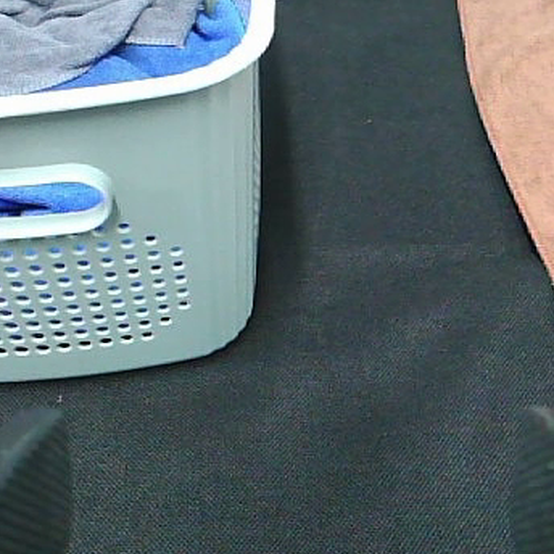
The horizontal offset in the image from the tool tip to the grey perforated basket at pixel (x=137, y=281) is 2.7 inches left.
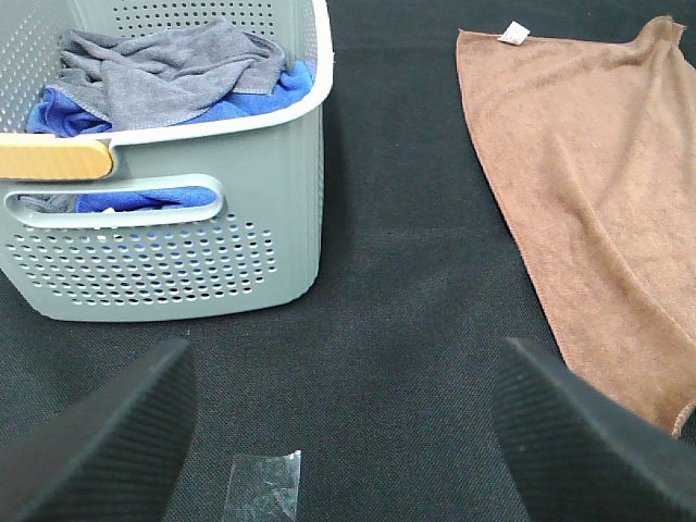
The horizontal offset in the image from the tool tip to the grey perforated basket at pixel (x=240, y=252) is 2.7 inches left.
